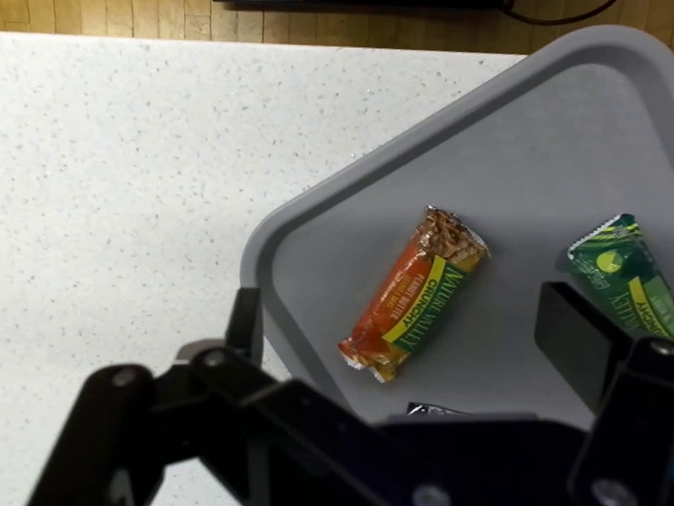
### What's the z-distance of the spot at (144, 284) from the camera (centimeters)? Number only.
36.2

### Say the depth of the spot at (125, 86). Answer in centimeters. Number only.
32.6

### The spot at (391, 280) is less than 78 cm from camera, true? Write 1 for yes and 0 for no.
1

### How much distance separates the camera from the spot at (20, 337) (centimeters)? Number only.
37.1

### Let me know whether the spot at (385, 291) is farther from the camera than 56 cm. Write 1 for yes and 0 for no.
0

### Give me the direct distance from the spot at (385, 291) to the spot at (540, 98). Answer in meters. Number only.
0.156

